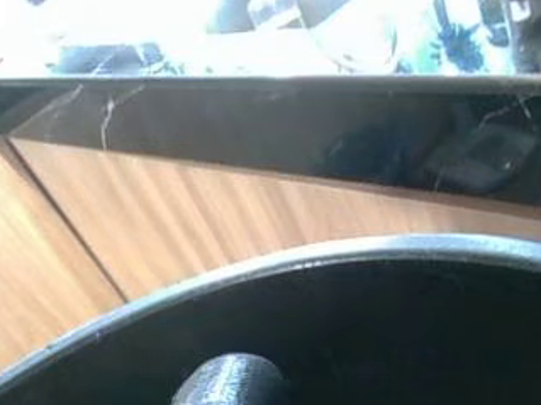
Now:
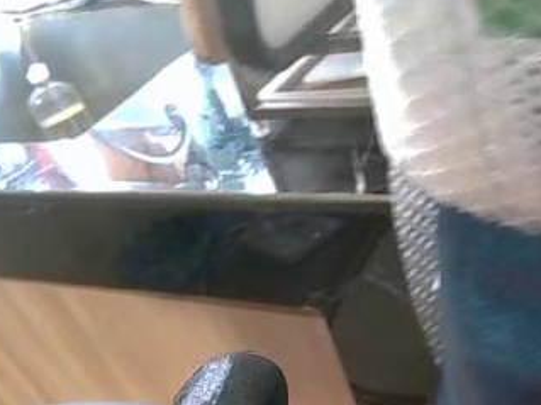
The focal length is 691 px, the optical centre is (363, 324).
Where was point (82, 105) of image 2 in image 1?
[297, 10]
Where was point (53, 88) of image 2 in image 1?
out of view
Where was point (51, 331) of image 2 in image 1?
[267, 225]
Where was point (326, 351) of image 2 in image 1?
out of view
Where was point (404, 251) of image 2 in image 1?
out of view
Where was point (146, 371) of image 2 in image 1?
hidden
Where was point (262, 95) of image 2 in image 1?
out of view
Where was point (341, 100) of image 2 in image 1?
out of view
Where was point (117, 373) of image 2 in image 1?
hidden
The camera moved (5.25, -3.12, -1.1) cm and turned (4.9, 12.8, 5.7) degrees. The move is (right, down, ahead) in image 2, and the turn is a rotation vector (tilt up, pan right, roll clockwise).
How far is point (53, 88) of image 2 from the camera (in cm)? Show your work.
Match in image 1: out of view, so can't triangulate
Estimated depth ≈ 99.0 cm
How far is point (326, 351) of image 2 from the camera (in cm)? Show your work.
Match in image 1: out of view, so can't triangulate
Estimated depth ≈ 49.4 cm
